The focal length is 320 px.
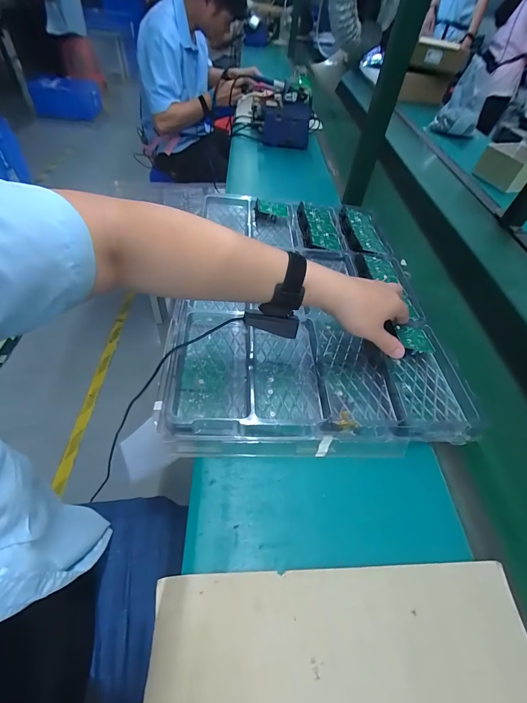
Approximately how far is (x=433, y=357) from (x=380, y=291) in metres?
0.156

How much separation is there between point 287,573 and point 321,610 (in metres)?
0.041

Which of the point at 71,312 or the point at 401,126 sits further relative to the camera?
the point at 71,312

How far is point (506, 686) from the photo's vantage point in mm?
277

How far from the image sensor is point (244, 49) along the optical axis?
6.502 ft

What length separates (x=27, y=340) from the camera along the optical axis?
1.341 meters

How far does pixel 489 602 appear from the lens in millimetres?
311

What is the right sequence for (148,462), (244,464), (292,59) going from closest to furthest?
(244,464) < (148,462) < (292,59)

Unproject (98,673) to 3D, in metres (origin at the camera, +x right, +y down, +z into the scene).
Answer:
(-0.185, 0.362, 0.357)

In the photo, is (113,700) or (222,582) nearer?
(222,582)

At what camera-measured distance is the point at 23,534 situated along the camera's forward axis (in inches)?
10.56

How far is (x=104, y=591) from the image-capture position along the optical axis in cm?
40.2

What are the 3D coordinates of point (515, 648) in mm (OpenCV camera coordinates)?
(231, 272, 290)

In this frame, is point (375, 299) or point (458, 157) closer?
point (375, 299)

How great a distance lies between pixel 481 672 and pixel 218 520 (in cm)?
27.1

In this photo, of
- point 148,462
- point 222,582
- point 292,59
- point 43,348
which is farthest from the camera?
point 292,59

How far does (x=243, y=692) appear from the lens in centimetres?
25.6

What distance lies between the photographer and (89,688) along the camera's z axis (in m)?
0.347

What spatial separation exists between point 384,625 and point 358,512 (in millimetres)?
96

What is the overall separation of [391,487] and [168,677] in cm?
27.9

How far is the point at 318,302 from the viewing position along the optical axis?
1.211ft

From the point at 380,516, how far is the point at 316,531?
0.255ft

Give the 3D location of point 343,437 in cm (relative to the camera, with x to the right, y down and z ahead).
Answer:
(9.6, 10.3, 38.3)
